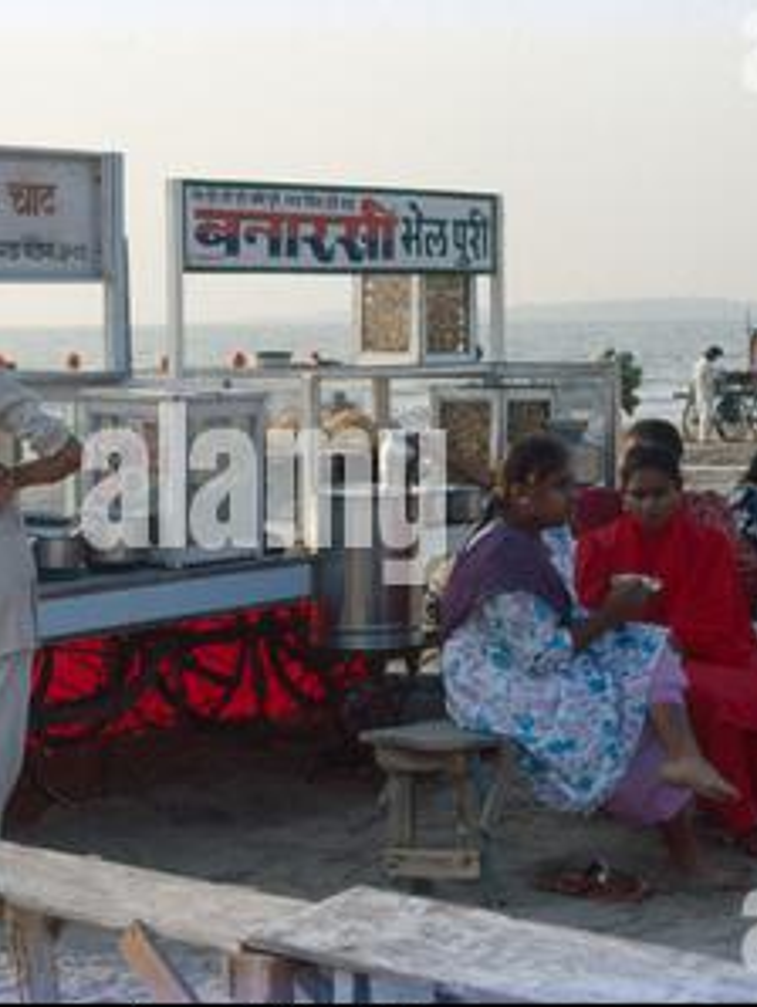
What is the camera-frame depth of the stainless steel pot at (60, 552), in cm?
636.7
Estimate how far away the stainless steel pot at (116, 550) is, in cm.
649.6
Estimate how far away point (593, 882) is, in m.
5.71
